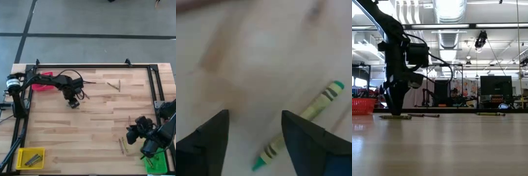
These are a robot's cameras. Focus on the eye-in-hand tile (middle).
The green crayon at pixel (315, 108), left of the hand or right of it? Right
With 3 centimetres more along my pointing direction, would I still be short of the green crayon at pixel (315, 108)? No
